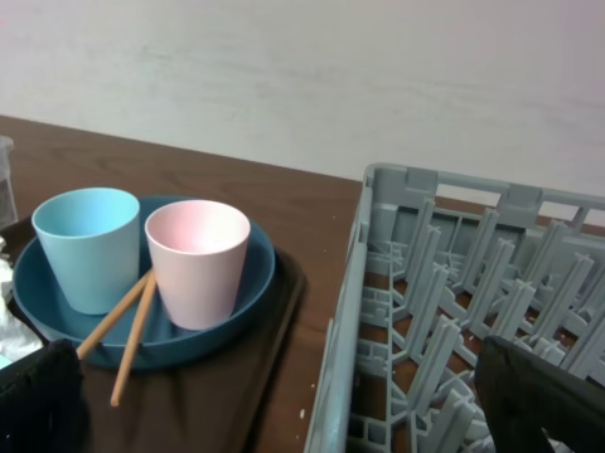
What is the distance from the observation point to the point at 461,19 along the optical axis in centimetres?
48.9

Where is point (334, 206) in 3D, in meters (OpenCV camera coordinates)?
(0.040, -0.025, 0.535)

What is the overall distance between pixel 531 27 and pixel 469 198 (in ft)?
0.714

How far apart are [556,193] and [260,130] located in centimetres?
38.6

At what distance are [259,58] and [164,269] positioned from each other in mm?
389

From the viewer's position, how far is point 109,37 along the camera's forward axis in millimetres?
592

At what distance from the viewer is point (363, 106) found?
56.0cm

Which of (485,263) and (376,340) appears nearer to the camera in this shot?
(376,340)

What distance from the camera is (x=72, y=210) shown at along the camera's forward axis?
310 mm

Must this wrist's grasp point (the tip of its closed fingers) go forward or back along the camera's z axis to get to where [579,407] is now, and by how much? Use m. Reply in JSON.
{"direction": "back", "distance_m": 0.025}

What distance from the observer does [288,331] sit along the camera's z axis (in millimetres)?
335

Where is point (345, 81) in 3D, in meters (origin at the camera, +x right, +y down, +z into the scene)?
(0.057, -0.194, 0.549)

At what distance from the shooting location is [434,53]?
1.678ft

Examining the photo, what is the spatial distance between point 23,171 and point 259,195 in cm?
32.6

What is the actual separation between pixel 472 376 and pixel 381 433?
93 mm

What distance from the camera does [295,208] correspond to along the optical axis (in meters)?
0.520

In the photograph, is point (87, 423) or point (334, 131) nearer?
point (87, 423)

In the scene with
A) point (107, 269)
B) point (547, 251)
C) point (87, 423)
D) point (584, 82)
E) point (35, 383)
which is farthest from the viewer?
point (584, 82)

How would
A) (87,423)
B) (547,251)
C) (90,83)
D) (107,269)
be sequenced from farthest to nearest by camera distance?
(90,83), (547,251), (107,269), (87,423)

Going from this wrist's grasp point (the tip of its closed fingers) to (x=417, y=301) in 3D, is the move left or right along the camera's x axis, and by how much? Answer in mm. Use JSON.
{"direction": "right", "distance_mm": 105}

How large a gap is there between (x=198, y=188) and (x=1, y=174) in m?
0.229

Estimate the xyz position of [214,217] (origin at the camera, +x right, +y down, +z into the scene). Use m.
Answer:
(-0.070, -0.007, 0.319)

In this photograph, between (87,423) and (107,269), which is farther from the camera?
(107,269)

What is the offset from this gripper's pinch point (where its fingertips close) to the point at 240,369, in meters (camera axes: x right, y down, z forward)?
(-0.037, 0.069, 0.199)

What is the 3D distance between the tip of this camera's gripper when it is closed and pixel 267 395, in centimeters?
20.3

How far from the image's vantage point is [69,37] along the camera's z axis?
60.6 centimetres

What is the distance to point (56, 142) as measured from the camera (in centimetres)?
62.3
